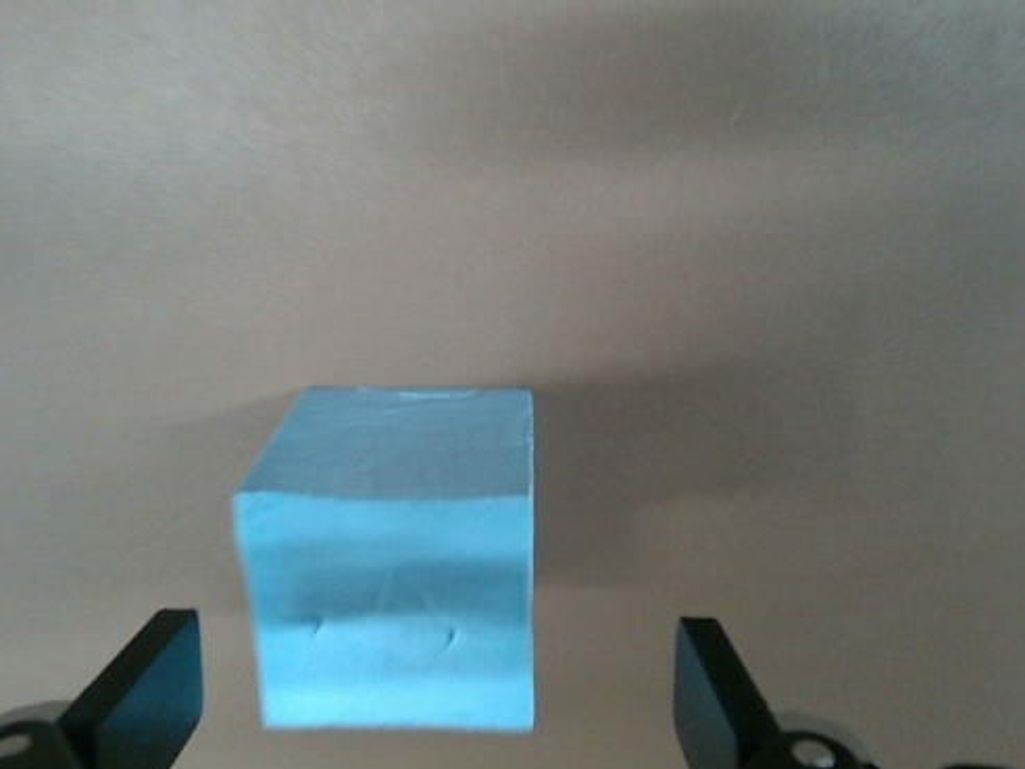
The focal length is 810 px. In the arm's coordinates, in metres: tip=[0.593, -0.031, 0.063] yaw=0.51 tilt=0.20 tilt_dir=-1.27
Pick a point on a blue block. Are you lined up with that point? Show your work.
Blue block: at (390, 549)
Spot straight below the gripper: (439, 662)
Offset right in the picture ~ -0.010 m
Offset up in the picture ~ 0.026 m
Picture right, in the arm's axes = (cos(yaw), sin(yaw)) = (cos(0.51), sin(0.51)) = (0.873, 0.488)
Picture up, in the arm's axes = (-sin(yaw), cos(yaw)) = (-0.488, 0.873)
Move = offset right * picture right + offset up * picture up = -0.010 * (0.873, 0.488) + 0.026 * (-0.488, 0.873) = (-0.021, 0.018) m
Goal = tip + move = (0.593, -0.031) + (-0.021, 0.018) = (0.572, -0.013) m
Distance to move = sqrt((-0.021)**2 + 0.018**2) = 0.028 m
Lined up (within 0.02 m)? 0.028 >= 0.02, so no
